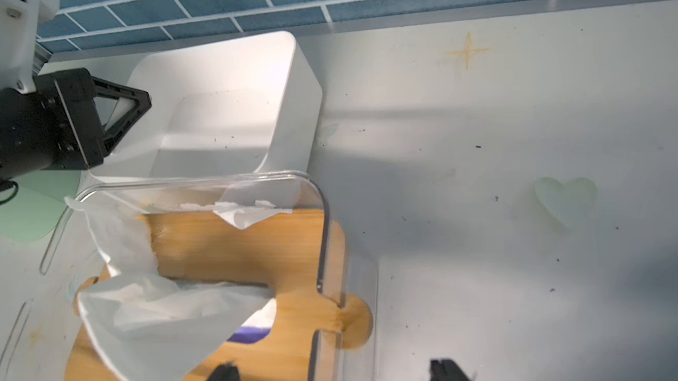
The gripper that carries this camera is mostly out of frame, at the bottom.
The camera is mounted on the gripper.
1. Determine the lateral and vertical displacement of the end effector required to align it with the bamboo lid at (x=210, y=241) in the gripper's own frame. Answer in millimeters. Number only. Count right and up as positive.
-73, -43
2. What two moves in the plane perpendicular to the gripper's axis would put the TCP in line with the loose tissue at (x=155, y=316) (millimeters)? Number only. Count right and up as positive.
-80, -40
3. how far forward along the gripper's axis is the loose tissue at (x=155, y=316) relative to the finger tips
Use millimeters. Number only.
55
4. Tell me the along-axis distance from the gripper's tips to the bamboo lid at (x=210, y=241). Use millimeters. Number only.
114
